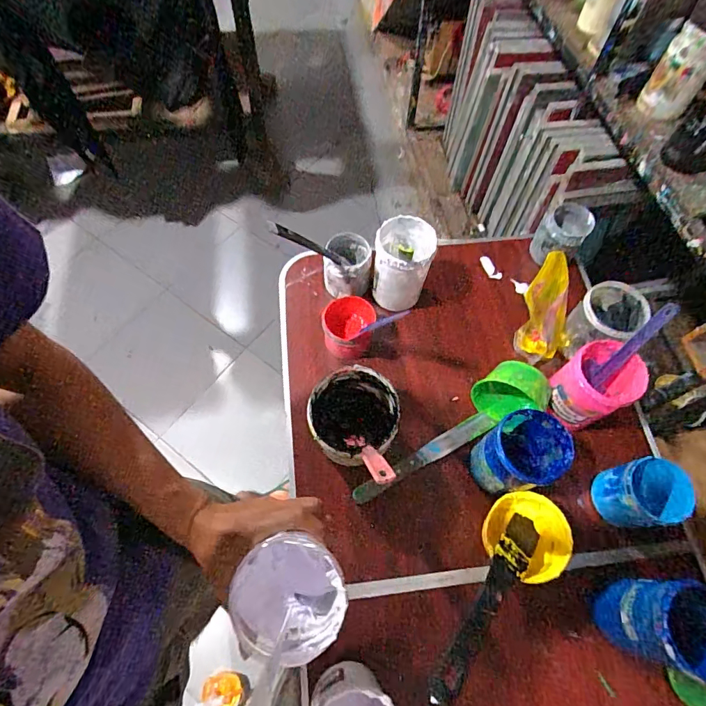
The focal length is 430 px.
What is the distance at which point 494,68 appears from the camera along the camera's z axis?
1.412 meters

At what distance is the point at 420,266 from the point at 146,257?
4.600 feet

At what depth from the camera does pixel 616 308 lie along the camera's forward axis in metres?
0.712

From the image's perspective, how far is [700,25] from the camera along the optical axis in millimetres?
810

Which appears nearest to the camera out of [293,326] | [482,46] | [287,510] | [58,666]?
[58,666]

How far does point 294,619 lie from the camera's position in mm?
405

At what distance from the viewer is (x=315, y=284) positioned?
0.854 metres

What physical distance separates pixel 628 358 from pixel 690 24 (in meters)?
0.710

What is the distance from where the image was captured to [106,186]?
5.393 feet

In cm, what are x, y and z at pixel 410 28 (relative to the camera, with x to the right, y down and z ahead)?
(25.9, -146.0, 194.7)

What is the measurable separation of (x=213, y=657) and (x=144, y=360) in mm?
1022

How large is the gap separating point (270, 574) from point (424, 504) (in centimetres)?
30.1

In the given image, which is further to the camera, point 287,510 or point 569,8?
point 569,8

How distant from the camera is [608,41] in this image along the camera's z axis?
3.231 feet

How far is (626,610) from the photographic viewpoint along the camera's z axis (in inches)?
20.53

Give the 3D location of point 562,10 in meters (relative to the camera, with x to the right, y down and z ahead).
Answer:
(0.591, -0.966, 1.220)

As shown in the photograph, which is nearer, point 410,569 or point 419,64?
point 410,569

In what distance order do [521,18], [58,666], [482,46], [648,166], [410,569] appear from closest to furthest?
1. [58,666]
2. [410,569]
3. [648,166]
4. [521,18]
5. [482,46]

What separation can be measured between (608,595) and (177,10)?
1563 mm

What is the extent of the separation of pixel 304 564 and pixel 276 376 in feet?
3.576

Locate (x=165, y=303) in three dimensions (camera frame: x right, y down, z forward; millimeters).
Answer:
(-727, -190, 1674)

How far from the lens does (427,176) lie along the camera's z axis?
69.90 inches

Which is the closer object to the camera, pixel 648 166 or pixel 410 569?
pixel 410 569
